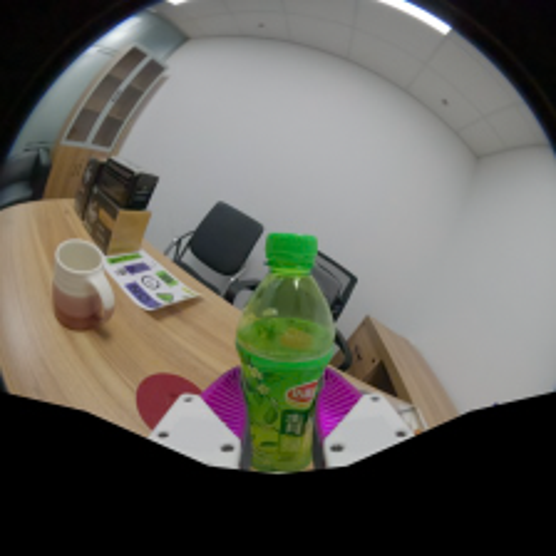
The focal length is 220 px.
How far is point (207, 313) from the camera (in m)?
0.374
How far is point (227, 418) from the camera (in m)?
0.079
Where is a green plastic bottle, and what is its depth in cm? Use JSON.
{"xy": [284, 348], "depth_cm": 9.0}
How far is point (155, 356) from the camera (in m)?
0.223
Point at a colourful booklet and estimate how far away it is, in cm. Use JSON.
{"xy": [147, 284], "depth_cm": 33.2}
